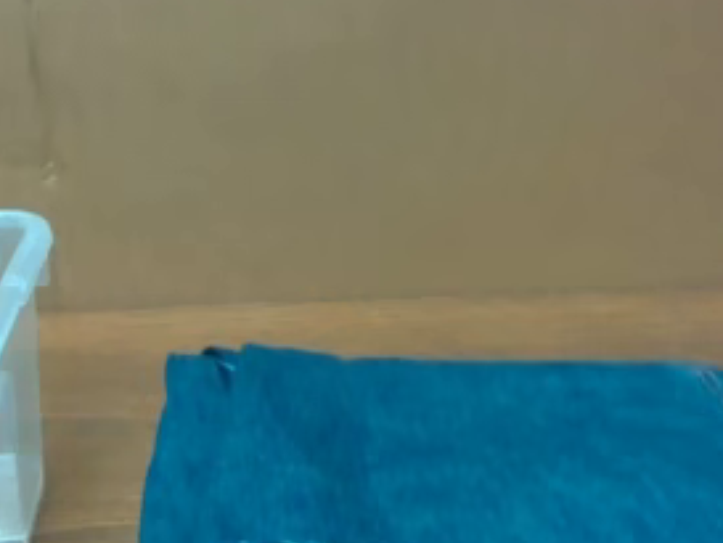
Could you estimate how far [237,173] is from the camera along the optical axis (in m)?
0.608

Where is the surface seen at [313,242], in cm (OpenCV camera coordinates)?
(-3.7, -2.1, 63.4)

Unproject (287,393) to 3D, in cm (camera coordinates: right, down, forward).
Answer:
(-3.5, 5.6, 39.2)

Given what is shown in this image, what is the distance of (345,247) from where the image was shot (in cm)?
63.9

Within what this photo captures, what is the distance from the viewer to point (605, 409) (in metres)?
0.434

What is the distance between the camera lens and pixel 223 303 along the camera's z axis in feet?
2.084

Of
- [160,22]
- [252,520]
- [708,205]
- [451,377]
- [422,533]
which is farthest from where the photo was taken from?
[708,205]

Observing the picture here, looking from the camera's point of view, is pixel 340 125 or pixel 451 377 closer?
pixel 451 377

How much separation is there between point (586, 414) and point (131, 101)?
1.162 feet

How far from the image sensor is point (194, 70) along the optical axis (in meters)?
0.580

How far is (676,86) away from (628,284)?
0.471ft

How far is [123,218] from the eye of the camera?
0.603 meters

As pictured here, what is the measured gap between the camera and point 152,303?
2.060 ft

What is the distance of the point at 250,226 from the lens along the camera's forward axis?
622mm

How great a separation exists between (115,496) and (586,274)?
40.6 cm

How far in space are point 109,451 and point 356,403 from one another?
0.141 meters

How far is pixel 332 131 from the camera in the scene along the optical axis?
2.004ft

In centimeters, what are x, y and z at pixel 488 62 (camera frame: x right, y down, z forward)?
(8.1, -14.0, 61.5)

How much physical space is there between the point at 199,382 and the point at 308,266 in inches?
9.82

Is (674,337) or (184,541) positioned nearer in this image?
(184,541)

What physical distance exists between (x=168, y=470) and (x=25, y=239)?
0.117 metres

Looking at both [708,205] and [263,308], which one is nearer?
[263,308]

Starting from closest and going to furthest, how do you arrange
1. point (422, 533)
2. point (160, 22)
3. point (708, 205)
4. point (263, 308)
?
point (422, 533)
point (160, 22)
point (263, 308)
point (708, 205)
